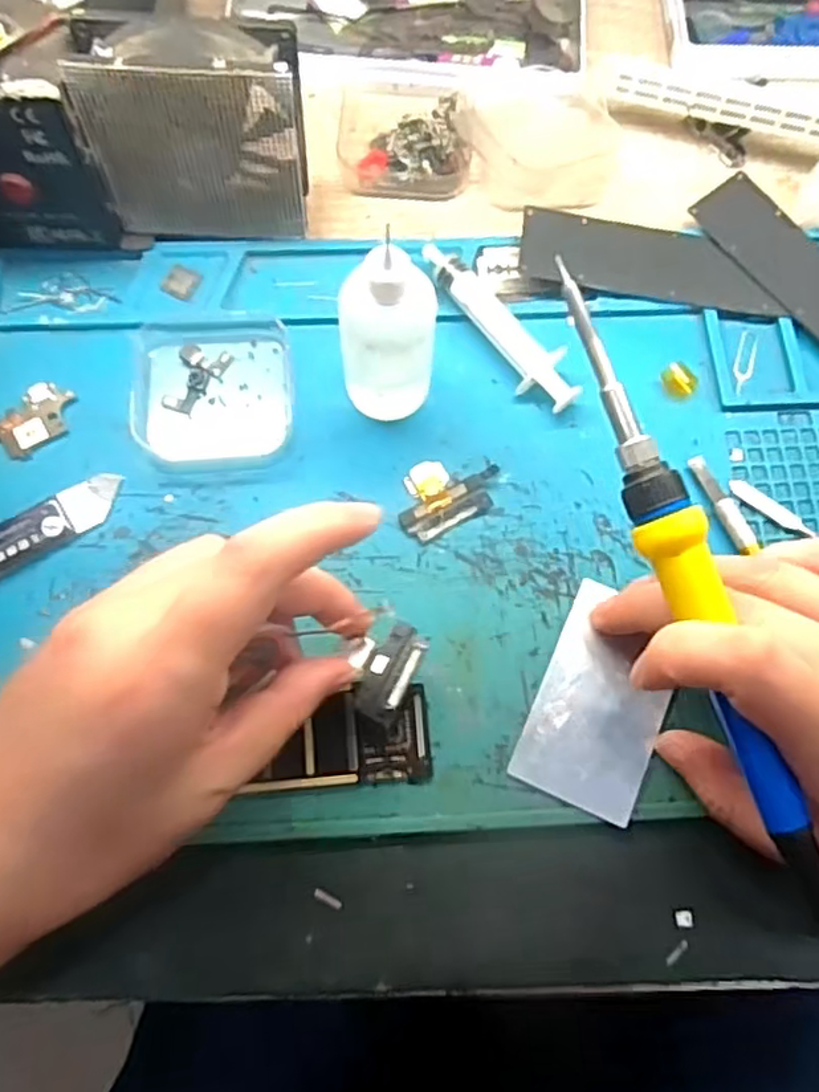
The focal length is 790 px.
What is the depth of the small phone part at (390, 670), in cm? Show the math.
Endpoints: (409, 626), (366, 719)
Real size ≈ 3.5 cm
Size in the image = sqrt((409 - 366)^2 + (719 - 626)^2) = 102 px
Depth = focal length * real size / size in the image = 790 * 3.5 / 102 = 27.1 cm
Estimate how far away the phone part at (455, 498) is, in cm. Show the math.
Endpoints: (401, 530), (498, 467)
Real size ≈ 4.6 cm
Size in the image = sqrt((498 - 401)^2 + (530 - 467)^2) = 116 px
Depth = focal length * real size / size in the image = 790 * 4.6 / 116 = 31.3 cm
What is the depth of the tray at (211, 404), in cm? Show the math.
Endpoints: (130, 395), (293, 395)
Real size ≈ 6.7 cm
Size in the image = 293 - 130 = 163 px
Depth = focal length * real size / size in the image = 790 * 6.7 / 163 = 32.5 cm
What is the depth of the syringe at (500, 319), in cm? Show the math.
Endpoints: (435, 244), (555, 415)
Real size ≈ 8.7 cm
Size in the image = sqrt((555 - 435)^2 + (415 - 244)^2) = 209 px
Depth = focal length * real size / size in the image = 790 * 8.7 / 209 = 32.9 cm
